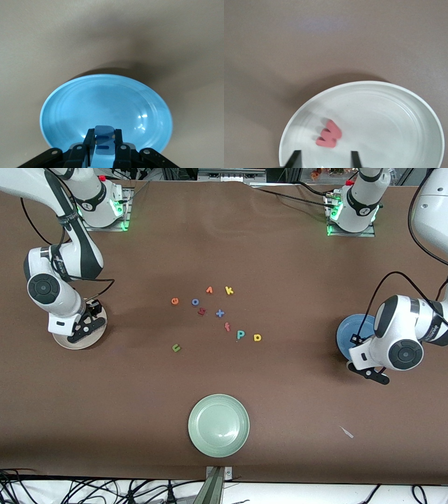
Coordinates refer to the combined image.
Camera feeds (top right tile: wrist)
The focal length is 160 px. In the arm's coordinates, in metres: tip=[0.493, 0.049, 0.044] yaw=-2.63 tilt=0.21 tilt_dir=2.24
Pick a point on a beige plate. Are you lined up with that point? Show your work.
Beige plate: at (404, 125)
Going straight down, the gripper lands at: (327, 139)
Gap right in the image ≈ 0.097 m
Gap up in the image ≈ 0.015 m
Image right, in the arm's axes = (cos(yaw), sin(yaw)) = (cos(-2.63), sin(-2.63)) = (-0.872, -0.490)
Image up, in the arm's axes = (-sin(yaw), cos(yaw)) = (0.490, -0.872)
Move = gap right × image right + gap up × image up = 0.097 × (-0.872, -0.490) + 0.015 × (0.490, -0.872) = (-0.077, -0.061) m
Target = tip + move = (0.493, 0.049) + (-0.077, -0.061) = (0.416, -0.012) m
Length of the move = √((-0.077)² + (-0.061)²) = 0.098 m
Lined up (within 0.02 m)? 0.098 ≥ 0.02, so no
